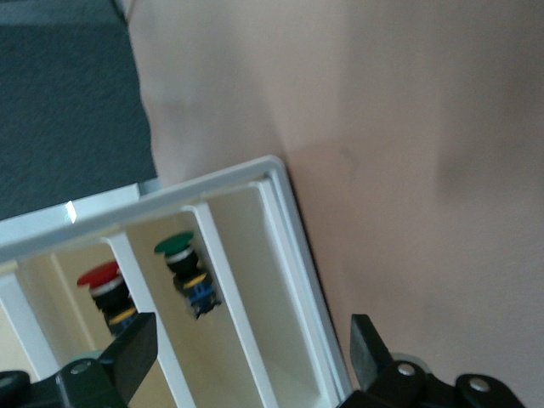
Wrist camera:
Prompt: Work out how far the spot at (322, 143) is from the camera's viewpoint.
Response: About 10.4 in

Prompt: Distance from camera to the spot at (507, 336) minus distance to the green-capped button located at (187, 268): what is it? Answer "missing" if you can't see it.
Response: About -4.8 in

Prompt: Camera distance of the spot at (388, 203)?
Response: About 9.1 in

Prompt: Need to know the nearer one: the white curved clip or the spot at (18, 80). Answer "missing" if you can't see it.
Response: missing

